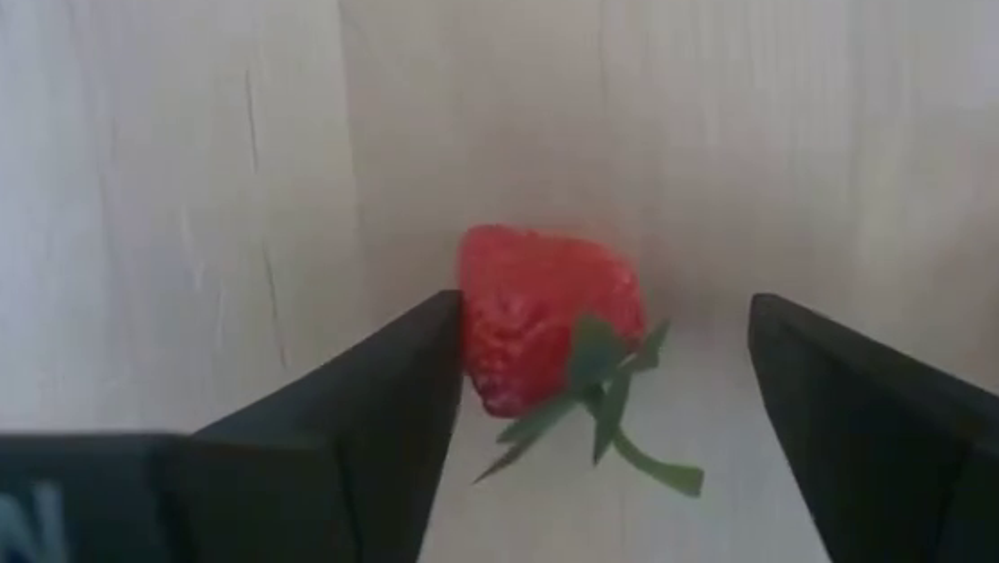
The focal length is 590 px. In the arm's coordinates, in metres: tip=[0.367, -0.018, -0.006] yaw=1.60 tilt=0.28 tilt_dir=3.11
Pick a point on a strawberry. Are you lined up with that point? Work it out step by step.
Strawberry: at (545, 344)
Where the gripper would land: (606, 337)
Error right in the picture ~ -0.012 m
Error up in the picture ~ 0.004 m
Picture right, in the arm's axes = (cos(yaw), sin(yaw)) = (cos(1.60), sin(1.60)) = (-0.029, 1.000)
Picture up, in the arm's axes = (-sin(yaw), cos(yaw)) = (-1.000, -0.029)
Move = error right * picture right + error up * picture up = -0.012 * (-0.029, 1.000) + 0.004 * (-1.000, -0.029) = (-0.004, -0.012) m
New position = tip + move = (0.367, -0.018) + (-0.004, -0.012) = (0.363, -0.030) m
Length of the move = sqrt((-0.004)**2 + (-0.012)**2) = 0.013 m
Lined up (within 0.02 m)? 0.013 < 0.02, so yes
